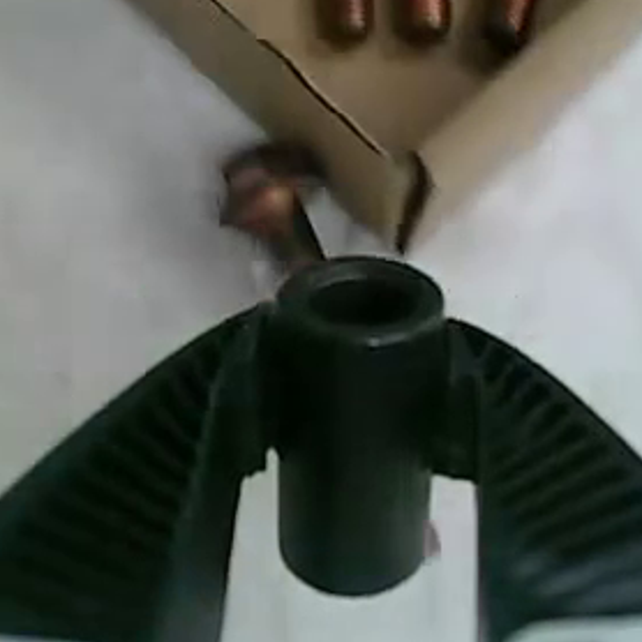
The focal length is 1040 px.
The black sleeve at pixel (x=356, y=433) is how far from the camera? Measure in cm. 11.7 cm or so.
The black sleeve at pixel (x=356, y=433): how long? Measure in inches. 1.6 in or so.
